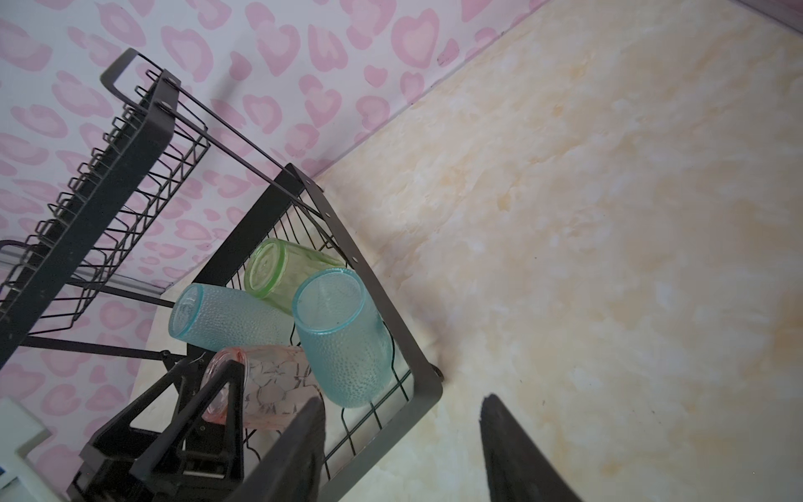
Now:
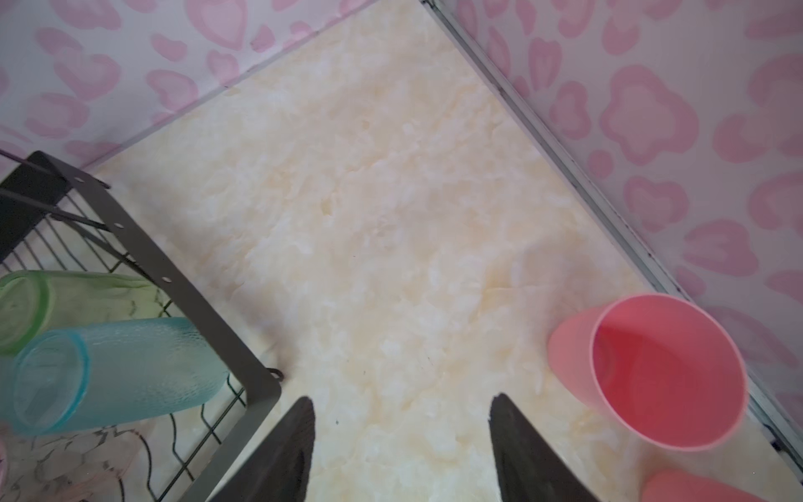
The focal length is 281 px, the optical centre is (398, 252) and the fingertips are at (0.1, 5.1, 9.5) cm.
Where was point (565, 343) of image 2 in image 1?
out of view
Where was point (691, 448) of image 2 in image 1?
out of view
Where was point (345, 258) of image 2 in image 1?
[523, 259]
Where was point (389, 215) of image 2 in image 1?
[589, 210]
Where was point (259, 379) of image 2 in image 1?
[424, 371]
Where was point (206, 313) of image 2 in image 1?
[381, 295]
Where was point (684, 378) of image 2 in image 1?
out of view
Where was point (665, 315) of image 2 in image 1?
out of view
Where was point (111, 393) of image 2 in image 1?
[330, 346]
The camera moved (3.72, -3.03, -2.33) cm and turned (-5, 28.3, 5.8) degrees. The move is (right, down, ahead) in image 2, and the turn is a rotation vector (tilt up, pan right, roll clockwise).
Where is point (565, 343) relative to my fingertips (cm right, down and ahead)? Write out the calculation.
Same point in image 1: out of view, so can't triangulate
Depth ≈ 21.1 cm
Right of the camera ≈ 12.6 cm
Down from the camera ≈ 6.4 cm
Offset = (right, down, depth) - fingertips = (12.6, 6.4, 21.1) - (0.1, 5.1, 9.5) = (12.5, 1.3, 11.6) cm
Between the fingers? no
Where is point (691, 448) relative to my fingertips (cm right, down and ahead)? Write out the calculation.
Same point in image 1: out of view, so can't triangulate
Depth ≈ 15.0 cm
Right of the camera ≈ 15.7 cm
Down from the camera ≈ 9.8 cm
Offset = (right, down, depth) - fingertips = (15.7, 9.8, 15.0) - (0.1, 5.1, 9.5) = (15.6, 4.7, 5.5) cm
Between the fingers? no
